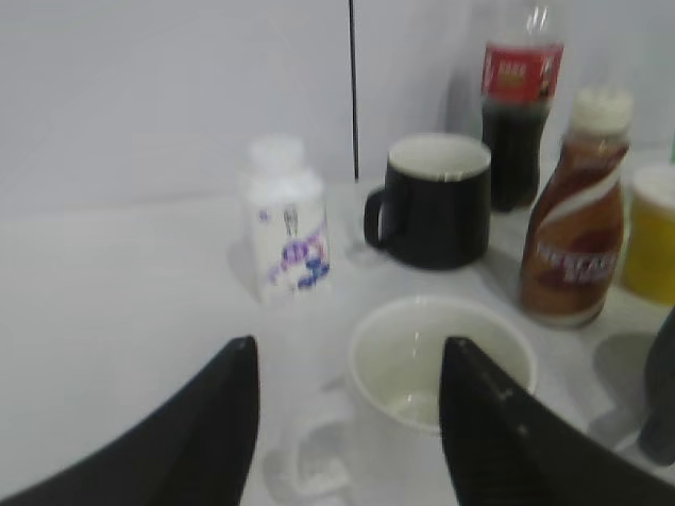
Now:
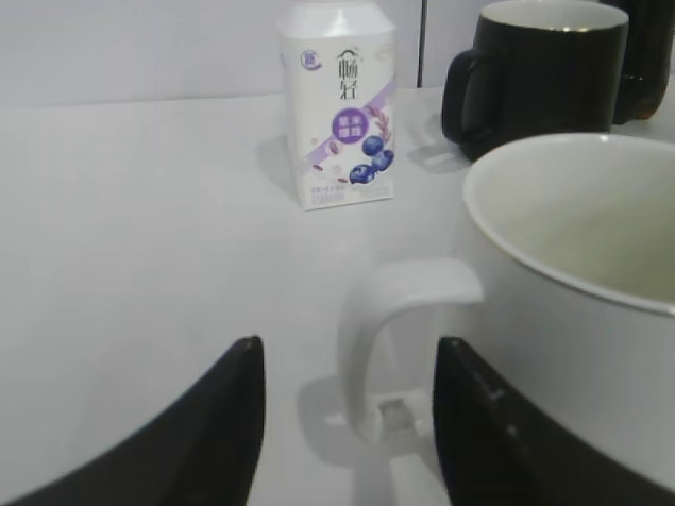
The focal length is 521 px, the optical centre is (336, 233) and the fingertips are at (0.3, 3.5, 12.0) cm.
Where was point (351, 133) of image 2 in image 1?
[296, 256]
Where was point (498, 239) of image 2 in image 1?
[359, 385]
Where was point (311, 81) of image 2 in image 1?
[265, 228]
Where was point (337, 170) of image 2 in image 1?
[288, 282]
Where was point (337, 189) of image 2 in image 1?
[288, 293]
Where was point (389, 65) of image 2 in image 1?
[320, 212]
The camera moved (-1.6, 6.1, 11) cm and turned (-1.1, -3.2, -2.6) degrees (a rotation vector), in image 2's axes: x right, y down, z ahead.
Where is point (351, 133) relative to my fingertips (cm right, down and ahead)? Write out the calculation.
In image 1: (296, 256)
Lens distortion: small
Corrected for the turn = (296, 256) rotated by (1.1, 3.2, 2.6) degrees = (324, 245)
Parallax in y = 245 - 133 = 112 px
Pixels from centre = 245 - 233 = 12 px
Depth = (focal length * move down - pixels from centre * move ahead) / parallax = (521 * 6.1 - 12 * 11) / 112 = (3178.1 - 132) / 112 = 3046.1 / 112 = 27.2 cm
Right of the camera = (x - centre x) * depth / focal length = (351 - 336) * 27.2 / 521 = 0.8 cm
Down from the camera = (y - centre y) * depth / focal length = (133 - 233) * 27.2 / 521 = -5.2 cm
Offset = (right, down, depth) - fingertips = (0.8, -5.2, 27.2) - (0.3, 3.5, 12.0) = (0.5, -8.7, 15.2) cm
Between the fingers? no
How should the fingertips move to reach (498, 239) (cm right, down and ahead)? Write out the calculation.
In image 1: (359, 385)
Lens distortion: small
Corrected for the turn = (359, 385) rotated by (1.1, 3.2, 2.6) degrees = (381, 376)
Parallax in y = 376 - 239 = 137 px
Pixels from centre = 376 - 233 = 143 px
Depth = (focal length * move down - pixels from centre * move ahead) / parallax = (521 * 6.1 - 143 * 11) / 137 = (3178.1 - 1573) / 137 = 1605.1 / 137 = 11.7 cm
Right of the camera = (x - centre x) * depth / focal length = (498 - 336) * 11.7 / 521 = 3.6 cm
Down from the camera = (y - centre y) * depth / focal length = (239 - 233) * 11.7 / 521 = 0.1 cm
Offset = (right, down, depth) - fingertips = (3.6, 0.1, 11.7) - (0.3, 3.5, 12.0) = (3.3, -3.4, -0.3) cm
Between the fingers? no
